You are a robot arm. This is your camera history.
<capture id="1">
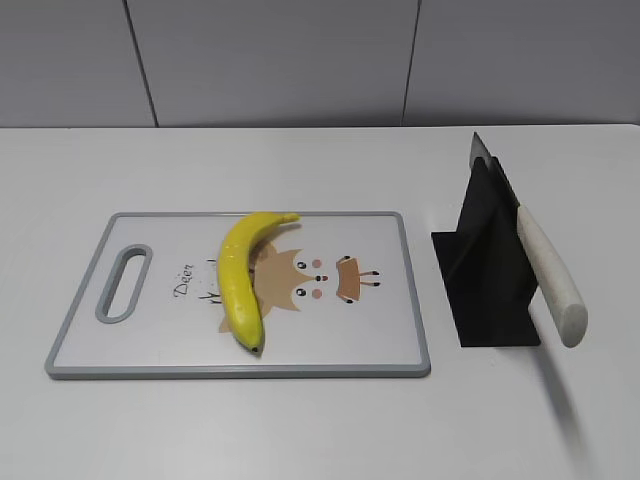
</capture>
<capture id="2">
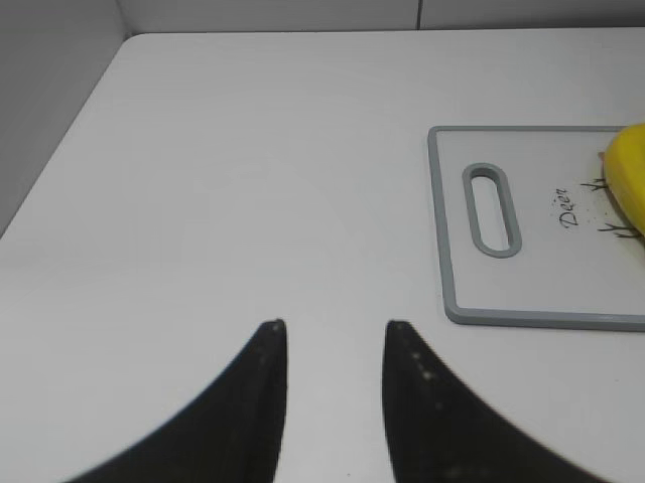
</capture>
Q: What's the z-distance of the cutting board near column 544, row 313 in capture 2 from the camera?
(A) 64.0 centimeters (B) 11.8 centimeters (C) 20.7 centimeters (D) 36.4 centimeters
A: (D) 36.4 centimeters
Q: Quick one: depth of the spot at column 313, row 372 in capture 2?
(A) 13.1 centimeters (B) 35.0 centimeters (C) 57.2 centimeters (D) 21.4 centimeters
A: (B) 35.0 centimeters
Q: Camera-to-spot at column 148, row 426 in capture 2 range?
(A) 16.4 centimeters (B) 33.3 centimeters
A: (B) 33.3 centimeters
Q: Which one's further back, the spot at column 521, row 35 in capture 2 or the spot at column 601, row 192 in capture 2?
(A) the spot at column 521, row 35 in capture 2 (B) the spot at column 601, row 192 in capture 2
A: (A) the spot at column 521, row 35 in capture 2
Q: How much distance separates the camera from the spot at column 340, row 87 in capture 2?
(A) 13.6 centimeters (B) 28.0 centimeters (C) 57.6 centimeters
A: (C) 57.6 centimeters
